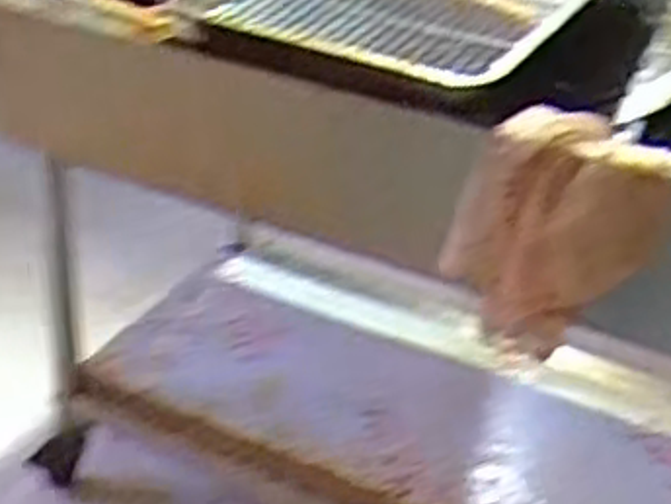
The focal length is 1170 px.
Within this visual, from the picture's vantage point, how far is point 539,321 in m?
1.143

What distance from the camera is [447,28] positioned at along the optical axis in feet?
4.191

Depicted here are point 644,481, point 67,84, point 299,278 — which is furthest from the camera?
point 299,278

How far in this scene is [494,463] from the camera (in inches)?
63.78

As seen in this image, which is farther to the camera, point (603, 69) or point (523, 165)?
point (603, 69)

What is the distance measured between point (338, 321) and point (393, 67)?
77.4cm

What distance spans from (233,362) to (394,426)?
0.912 ft

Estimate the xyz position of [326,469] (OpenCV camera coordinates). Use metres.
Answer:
(-0.012, 0.296, 1.587)

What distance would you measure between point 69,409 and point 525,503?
2.142 feet

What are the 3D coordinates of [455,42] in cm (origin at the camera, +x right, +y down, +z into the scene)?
(12.7, -22.2, 124.4)

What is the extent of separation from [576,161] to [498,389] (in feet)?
2.364

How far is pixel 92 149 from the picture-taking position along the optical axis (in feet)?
4.354

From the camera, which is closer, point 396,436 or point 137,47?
point 137,47

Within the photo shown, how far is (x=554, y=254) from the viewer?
1111 millimetres

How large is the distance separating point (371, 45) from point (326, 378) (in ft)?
2.200

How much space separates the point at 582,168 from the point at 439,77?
0.629 ft

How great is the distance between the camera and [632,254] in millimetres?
1115

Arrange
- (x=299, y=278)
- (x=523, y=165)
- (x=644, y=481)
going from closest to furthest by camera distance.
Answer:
(x=523, y=165)
(x=644, y=481)
(x=299, y=278)

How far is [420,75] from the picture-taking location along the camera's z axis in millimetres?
1183

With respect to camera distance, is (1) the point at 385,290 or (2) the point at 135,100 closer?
(2) the point at 135,100

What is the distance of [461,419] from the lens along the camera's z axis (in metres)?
1.683

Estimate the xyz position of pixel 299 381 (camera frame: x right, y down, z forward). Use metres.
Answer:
(-0.054, 0.193, 1.737)

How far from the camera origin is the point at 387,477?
62.60 inches
